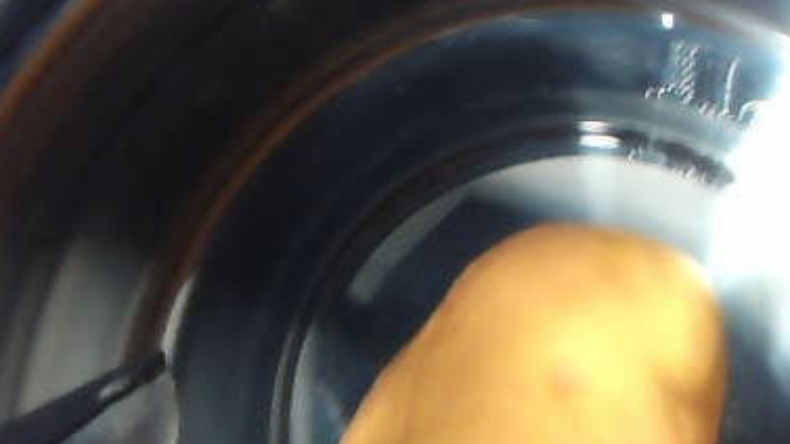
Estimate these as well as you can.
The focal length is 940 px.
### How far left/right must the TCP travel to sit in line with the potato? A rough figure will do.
right: 4 mm

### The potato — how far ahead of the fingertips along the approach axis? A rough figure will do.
7 mm

